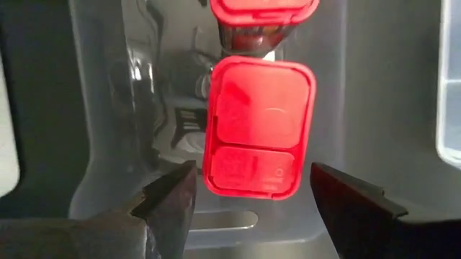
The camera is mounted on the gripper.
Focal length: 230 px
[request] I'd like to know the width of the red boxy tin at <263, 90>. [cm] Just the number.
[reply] 4.6
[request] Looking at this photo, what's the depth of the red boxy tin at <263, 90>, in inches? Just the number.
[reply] 4.1
